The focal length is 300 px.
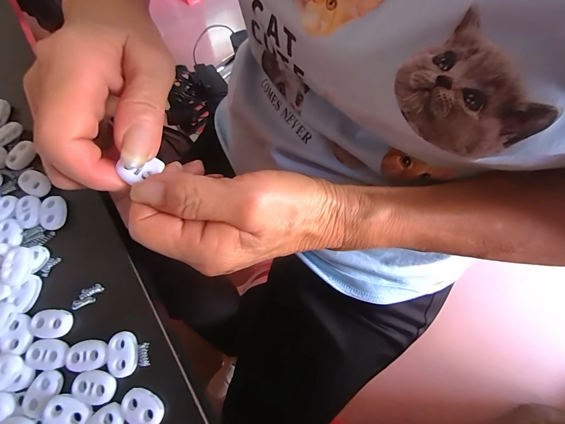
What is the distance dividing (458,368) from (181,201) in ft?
3.718

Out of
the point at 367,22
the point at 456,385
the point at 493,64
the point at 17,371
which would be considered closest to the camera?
the point at 493,64

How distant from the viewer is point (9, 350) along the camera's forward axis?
0.548 ft

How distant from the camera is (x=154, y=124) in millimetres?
160

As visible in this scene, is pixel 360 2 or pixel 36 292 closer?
pixel 360 2

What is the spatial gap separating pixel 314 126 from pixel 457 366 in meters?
1.074

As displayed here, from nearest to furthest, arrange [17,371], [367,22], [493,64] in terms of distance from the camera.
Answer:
1. [493,64]
2. [367,22]
3. [17,371]

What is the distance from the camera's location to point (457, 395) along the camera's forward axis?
0.871 meters

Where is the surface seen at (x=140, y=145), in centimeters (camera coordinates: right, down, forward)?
(-7.2, -3.4, 15.2)

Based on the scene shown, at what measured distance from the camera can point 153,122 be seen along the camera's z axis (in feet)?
0.523

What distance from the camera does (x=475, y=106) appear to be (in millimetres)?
127

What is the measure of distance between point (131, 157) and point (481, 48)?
0.521 ft

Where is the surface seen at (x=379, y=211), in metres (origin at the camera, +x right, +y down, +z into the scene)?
(0.055, 0.000, 0.171)

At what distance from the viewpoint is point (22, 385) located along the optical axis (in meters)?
0.162

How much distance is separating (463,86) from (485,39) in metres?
0.018

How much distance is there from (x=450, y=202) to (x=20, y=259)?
0.259 meters

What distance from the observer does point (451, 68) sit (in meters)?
0.123

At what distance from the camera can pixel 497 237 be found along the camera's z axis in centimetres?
17.4

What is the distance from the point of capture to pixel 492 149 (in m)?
0.131

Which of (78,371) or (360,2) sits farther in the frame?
(78,371)

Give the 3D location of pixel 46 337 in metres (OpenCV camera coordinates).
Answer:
(-0.134, 0.071, 0.170)

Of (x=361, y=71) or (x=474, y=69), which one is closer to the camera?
(x=474, y=69)

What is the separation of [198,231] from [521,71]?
0.149 meters
